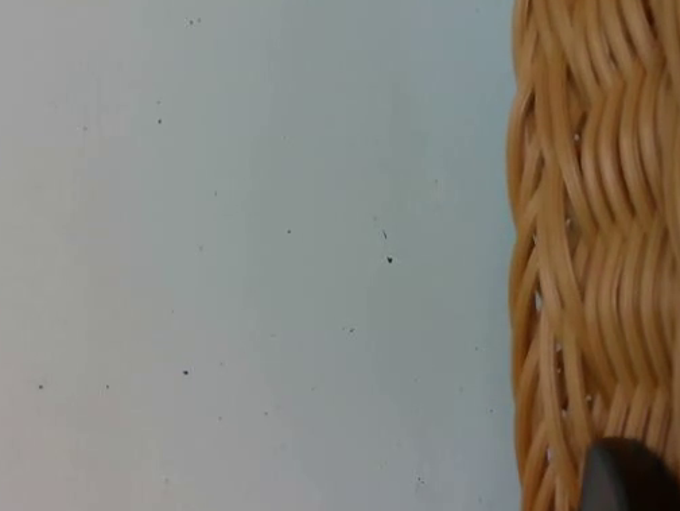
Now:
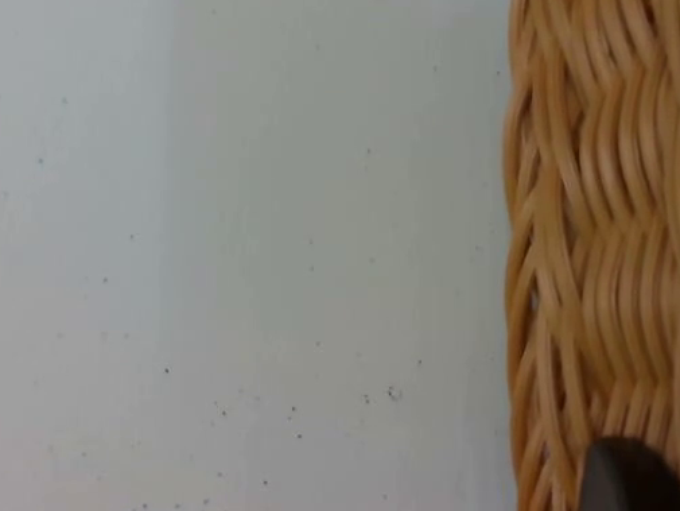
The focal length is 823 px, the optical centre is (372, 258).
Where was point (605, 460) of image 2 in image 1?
on the gripper
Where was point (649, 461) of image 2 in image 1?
on the gripper
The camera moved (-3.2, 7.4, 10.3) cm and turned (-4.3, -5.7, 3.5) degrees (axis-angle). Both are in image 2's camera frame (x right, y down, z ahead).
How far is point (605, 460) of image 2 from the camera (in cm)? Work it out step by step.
Match in image 1: it moves with the camera, so can't triangulate
Estimated depth ~ 10.9 cm
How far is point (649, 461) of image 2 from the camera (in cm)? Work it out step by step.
Match in image 1: it moves with the camera, so can't triangulate
Estimated depth ~ 10.7 cm
